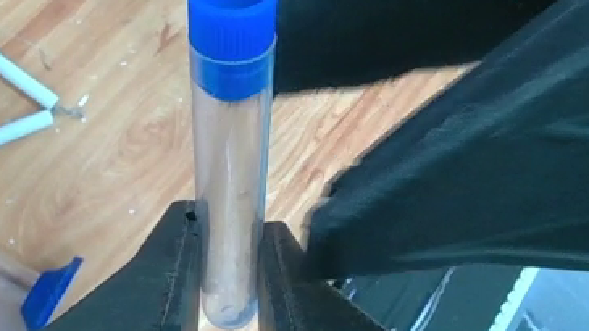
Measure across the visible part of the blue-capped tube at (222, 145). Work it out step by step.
Actual span ≈ 1.1 cm
Opposite edges: (194, 144), (267, 149)
Apparent span = √((267 − 194)² + (149 − 144)²) = 73 px
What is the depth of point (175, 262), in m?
0.11
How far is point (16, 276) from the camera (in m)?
0.42
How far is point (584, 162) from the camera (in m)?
0.10
